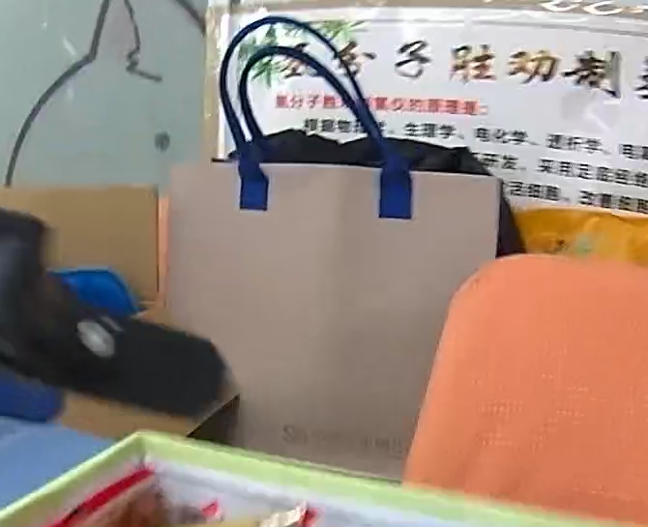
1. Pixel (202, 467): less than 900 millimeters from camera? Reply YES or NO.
YES
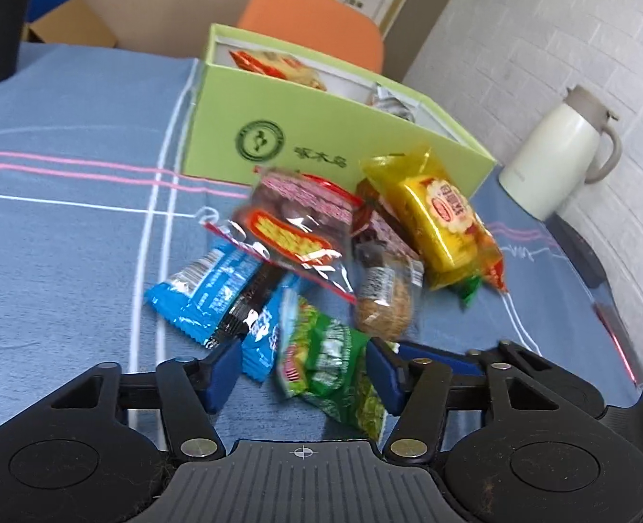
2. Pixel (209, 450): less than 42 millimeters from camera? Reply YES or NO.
NO
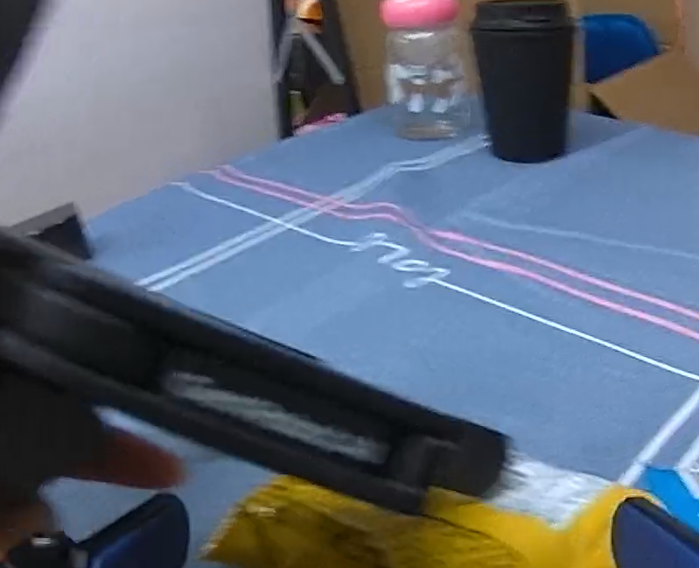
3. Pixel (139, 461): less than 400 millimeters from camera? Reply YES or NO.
YES
